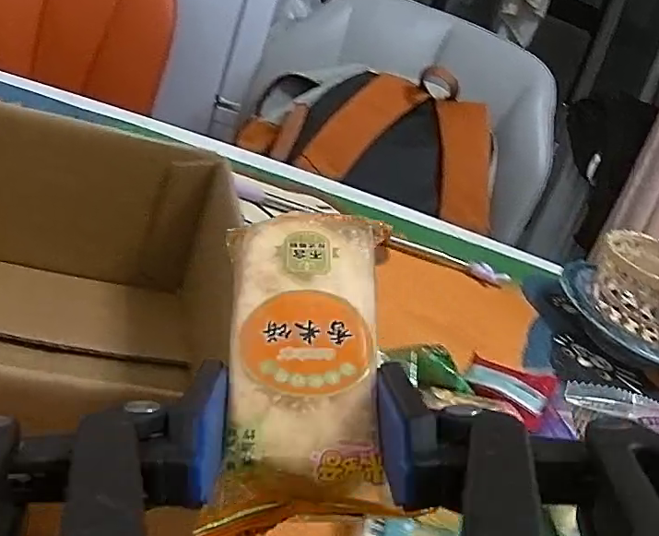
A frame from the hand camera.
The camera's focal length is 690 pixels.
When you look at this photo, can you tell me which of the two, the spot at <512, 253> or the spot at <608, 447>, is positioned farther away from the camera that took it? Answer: The spot at <512, 253>.
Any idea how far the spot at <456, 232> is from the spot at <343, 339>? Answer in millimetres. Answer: Around 545 millimetres.
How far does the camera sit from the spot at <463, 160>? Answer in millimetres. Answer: Around 914 millimetres.
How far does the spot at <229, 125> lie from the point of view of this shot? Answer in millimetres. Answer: Around 1278 millimetres.
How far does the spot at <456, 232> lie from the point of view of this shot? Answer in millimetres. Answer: Around 684 millimetres.
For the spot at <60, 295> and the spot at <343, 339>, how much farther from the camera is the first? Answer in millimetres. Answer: Around 224 millimetres.
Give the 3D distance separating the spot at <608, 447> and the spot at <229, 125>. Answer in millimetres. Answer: Around 1243 millimetres.
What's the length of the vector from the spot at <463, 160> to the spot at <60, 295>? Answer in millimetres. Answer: Around 653 millimetres.
